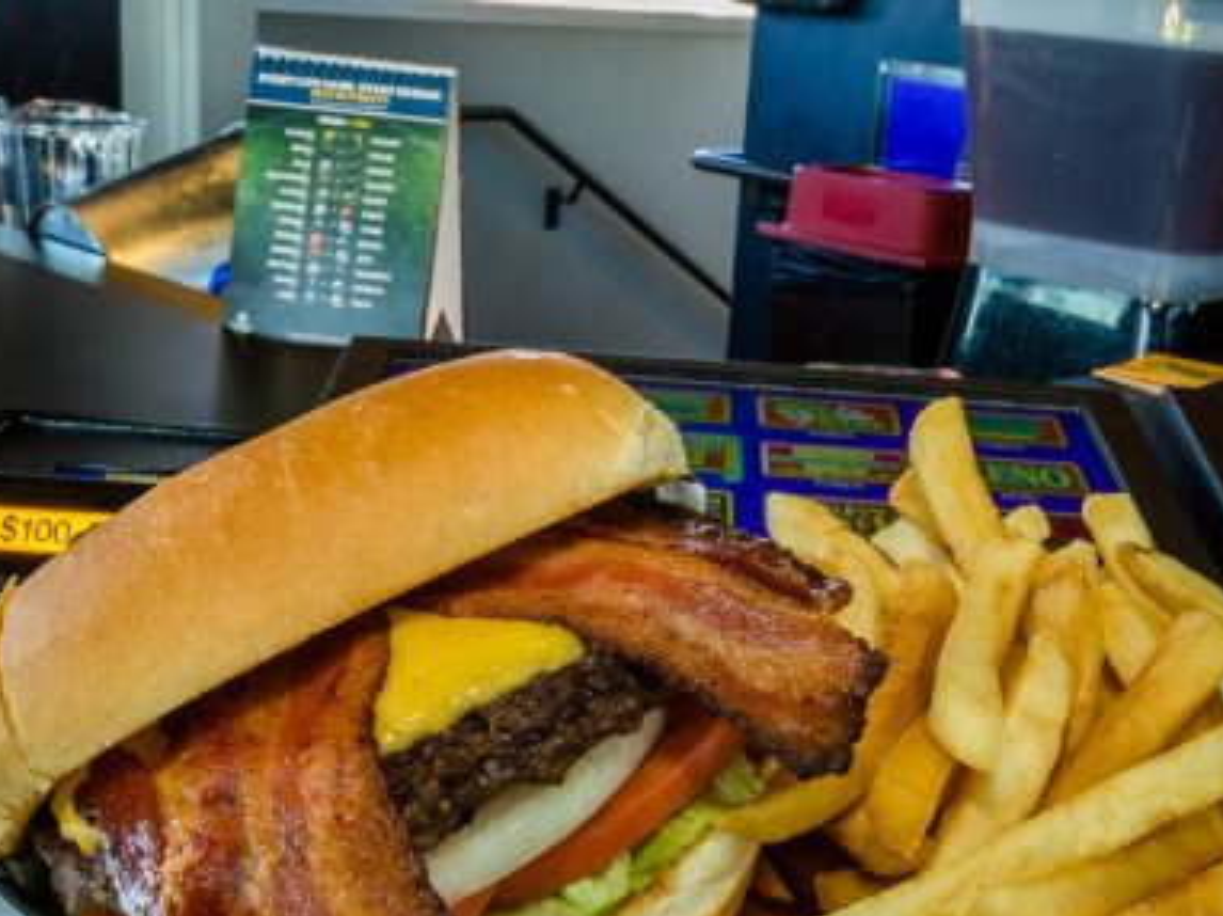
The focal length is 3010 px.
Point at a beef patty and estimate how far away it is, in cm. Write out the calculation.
Location: (446, 763)
Opposite edges: (24, 879), (664, 693)
Size in the image = √((664 - 24)² + (879 - 693)²) = 666 px
Physical size ≈ 10.5 cm
Distance from the camera = focal length × physical size / size in the image = 3010 × 10.5 / 666 = 47.5 cm
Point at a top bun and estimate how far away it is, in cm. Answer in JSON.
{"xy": [273, 565], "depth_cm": 46.7}
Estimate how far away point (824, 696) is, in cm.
47.2
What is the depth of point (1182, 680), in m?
0.494
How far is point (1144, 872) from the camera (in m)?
0.485
